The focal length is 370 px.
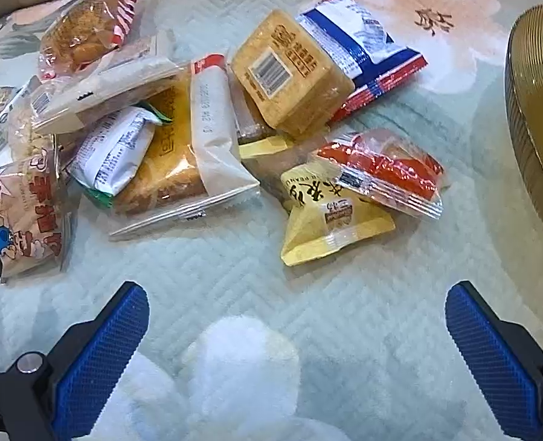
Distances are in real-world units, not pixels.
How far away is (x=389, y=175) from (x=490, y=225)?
0.306 ft

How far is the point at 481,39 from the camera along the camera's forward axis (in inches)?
10.68

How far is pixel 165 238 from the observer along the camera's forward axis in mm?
229

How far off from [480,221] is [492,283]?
0.133ft

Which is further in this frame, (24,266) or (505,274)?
(24,266)

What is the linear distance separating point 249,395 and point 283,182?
0.120 m

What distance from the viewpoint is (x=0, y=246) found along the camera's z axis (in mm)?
207

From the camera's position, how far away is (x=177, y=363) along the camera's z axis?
0.663 feet

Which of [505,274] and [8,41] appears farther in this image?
[8,41]

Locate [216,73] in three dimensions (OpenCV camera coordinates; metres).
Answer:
(-0.039, -0.099, 0.239)

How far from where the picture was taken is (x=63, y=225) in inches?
8.77

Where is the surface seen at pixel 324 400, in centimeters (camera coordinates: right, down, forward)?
(2.7, 9.9, 18.6)

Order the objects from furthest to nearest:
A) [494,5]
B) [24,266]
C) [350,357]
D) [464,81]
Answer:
[494,5], [464,81], [24,266], [350,357]

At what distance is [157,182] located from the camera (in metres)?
0.213

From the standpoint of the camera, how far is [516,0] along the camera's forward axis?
0.937ft

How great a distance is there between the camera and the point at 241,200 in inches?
8.23

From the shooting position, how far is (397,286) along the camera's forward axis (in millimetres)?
204

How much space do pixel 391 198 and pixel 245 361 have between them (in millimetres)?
118

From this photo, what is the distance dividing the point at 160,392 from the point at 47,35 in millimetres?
302

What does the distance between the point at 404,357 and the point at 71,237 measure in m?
0.227

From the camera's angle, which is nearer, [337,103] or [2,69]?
[337,103]

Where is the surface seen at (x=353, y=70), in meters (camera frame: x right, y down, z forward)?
(0.054, -0.100, 0.232)

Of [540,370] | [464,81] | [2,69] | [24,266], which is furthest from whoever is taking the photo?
[2,69]
